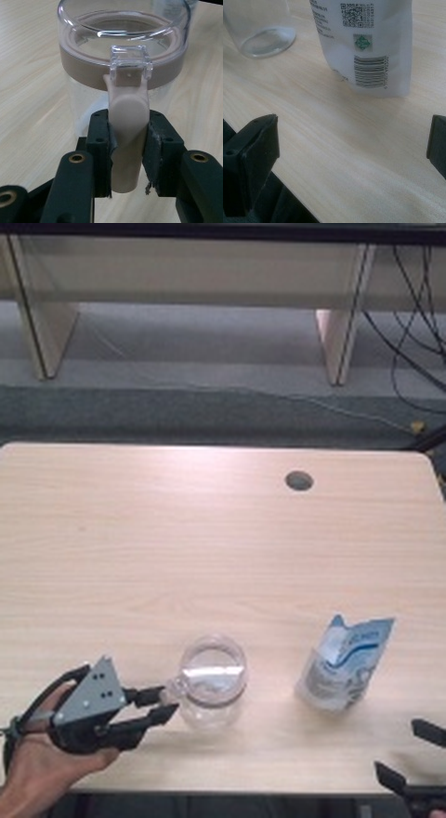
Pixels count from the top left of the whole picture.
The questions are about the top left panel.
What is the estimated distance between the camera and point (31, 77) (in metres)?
0.244

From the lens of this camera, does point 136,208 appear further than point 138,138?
Yes

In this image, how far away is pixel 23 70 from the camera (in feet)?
0.828

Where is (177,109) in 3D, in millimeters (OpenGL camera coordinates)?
(70, 2, -214)

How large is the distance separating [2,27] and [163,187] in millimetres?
370

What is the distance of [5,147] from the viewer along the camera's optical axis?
17.7 cm

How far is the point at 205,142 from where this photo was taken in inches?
7.34

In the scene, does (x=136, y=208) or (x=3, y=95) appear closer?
(x=136, y=208)

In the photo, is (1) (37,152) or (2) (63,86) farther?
(2) (63,86)

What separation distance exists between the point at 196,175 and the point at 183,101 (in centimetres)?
17.2

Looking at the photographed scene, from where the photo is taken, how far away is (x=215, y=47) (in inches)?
11.88

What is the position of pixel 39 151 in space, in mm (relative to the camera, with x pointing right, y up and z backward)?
(-63, -35, -176)

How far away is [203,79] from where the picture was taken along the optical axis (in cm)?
25.0

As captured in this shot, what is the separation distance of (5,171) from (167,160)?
0.141 meters

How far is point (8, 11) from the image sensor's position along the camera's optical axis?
1.244 feet

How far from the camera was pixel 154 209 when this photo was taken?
14.5 centimetres
